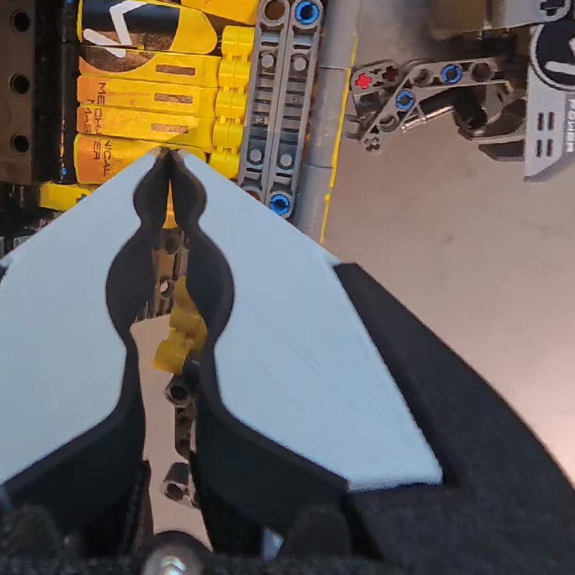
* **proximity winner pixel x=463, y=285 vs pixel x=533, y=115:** pixel x=533, y=115
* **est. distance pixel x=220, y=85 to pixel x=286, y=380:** 88 mm
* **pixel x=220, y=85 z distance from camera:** 138 mm
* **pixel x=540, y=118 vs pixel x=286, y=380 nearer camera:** pixel x=286, y=380
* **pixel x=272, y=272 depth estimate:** 96 mm
